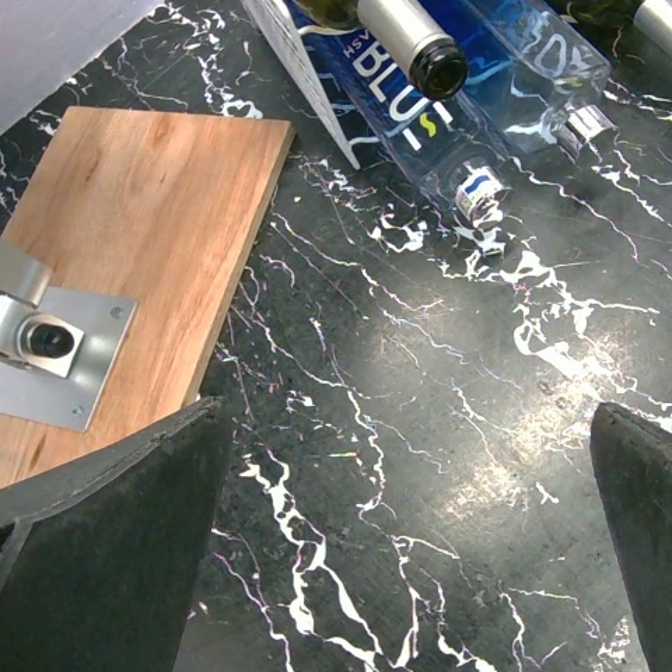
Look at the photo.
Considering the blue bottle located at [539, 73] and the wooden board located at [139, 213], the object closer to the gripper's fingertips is the blue bottle.
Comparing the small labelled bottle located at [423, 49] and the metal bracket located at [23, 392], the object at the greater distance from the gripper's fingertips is the metal bracket.
